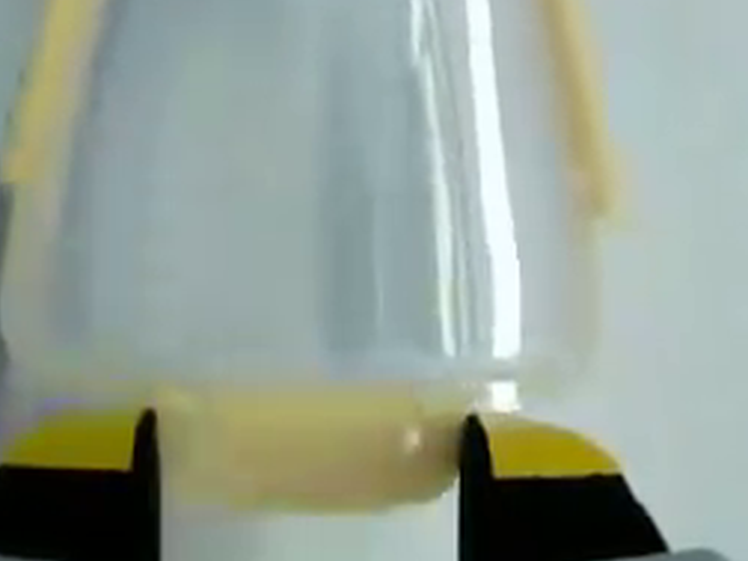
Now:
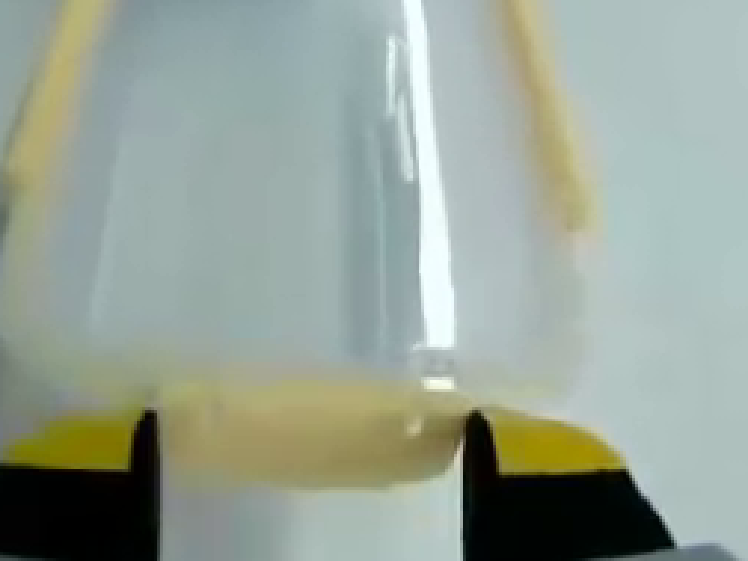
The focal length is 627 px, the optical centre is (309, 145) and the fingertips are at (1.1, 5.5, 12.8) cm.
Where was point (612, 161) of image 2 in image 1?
[622, 108]
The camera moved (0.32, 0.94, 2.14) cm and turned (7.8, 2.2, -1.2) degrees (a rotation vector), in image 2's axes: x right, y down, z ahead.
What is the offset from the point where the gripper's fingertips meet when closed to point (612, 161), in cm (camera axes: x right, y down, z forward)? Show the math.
Same point in image 1: (622, 108)
Lens distortion: too large to triangulate
Depth by eye ≈ 27.6 cm
Right of the camera ≈ 14.6 cm
Down from the camera ≈ 0.8 cm
Offset = (right, down, depth) − fingertips = (14.6, 0.8, 27.6) − (1.1, 5.5, 12.8) = (13.5, -4.7, 14.8) cm
Between the fingers? no
